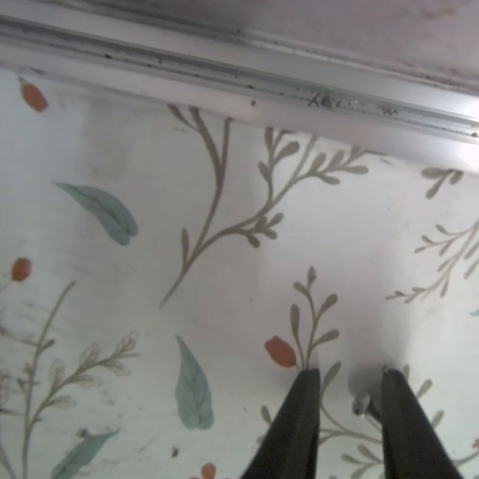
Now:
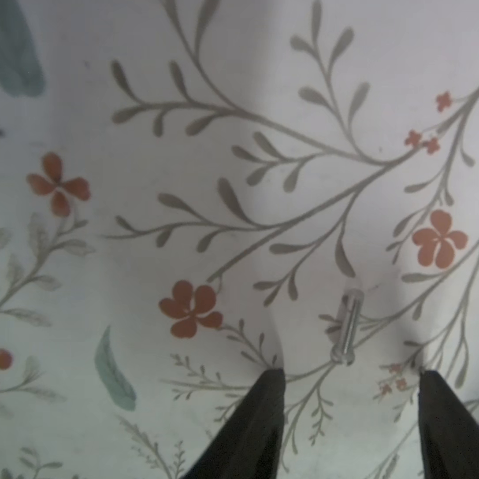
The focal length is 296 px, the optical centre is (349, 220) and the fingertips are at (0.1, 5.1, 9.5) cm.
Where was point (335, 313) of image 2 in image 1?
out of view
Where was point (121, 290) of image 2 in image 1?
out of view
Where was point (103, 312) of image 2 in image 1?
out of view
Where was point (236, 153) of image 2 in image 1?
[343, 458]
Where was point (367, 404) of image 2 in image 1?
out of view
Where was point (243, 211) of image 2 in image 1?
out of view
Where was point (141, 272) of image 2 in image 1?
out of view
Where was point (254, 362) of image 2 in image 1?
out of view
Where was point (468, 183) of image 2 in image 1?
out of view
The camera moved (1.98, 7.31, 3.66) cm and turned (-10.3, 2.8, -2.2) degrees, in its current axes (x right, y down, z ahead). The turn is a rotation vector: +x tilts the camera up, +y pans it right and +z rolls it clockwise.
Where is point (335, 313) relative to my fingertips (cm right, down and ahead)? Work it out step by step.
Match in image 1: out of view, so can't triangulate
Estimated depth ≈ 9.3 cm
Right of the camera ≈ -0.4 cm
Down from the camera ≈ 2.7 cm
Offset = (right, down, depth) - fingertips = (-0.4, 2.7, 9.3) - (0.1, 5.1, 9.5) = (-0.5, -2.4, -0.2) cm
Between the fingers? no
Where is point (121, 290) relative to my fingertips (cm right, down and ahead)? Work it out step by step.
Match in image 1: out of view, so can't triangulate
Estimated depth ≈ 8.8 cm
Right of the camera = (x - centre x) * depth / focal length = (121 - 349) * 8.8 / 296 = -6.8 cm
Down from the camera = (y - centre y) * depth / focal length = (290 - 220) * 8.8 / 296 = 2.1 cm
Offset = (right, down, depth) - fingertips = (-6.8, 2.1, 8.8) - (0.1, 5.1, 9.5) = (-6.9, -3.0, -0.7) cm
Between the fingers? no
